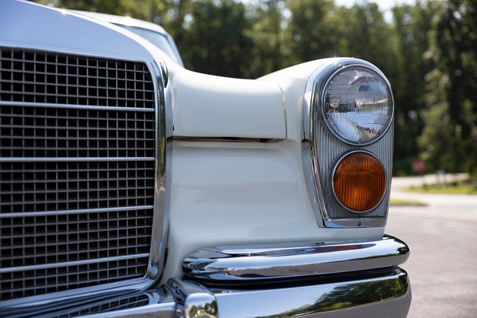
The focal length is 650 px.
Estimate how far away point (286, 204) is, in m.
1.460
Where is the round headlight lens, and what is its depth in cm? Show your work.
Position in the image: (357, 105)
Endpoints: (348, 66), (367, 143)
Size in pixels = sqrt((367 - 348)^2 + (143 - 66)^2) = 79 px
Actual size: about 17.8 cm
Distance = focal length * actual size / size in pixels = 650 * 17.8 / 79 = 146.5 cm
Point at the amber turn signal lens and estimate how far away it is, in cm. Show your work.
Position in the image: (359, 181)
Endpoints: (359, 151), (359, 211)
Size in pixels = 211 - 151 = 60 px
Actual size: about 13.5 cm
Distance = focal length * actual size / size in pixels = 650 * 13.5 / 60 = 146.2 cm
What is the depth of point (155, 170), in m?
1.341
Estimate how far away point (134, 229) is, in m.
1.344
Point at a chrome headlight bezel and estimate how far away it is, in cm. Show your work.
Position in the image: (334, 148)
Endpoints: (328, 59), (347, 226)
Size in pixels = sqrt((347 - 328)^2 + (226 - 59)^2) = 168 px
Actual size: about 37.7 cm
Distance = focal length * actual size / size in pixels = 650 * 37.7 / 168 = 145.9 cm
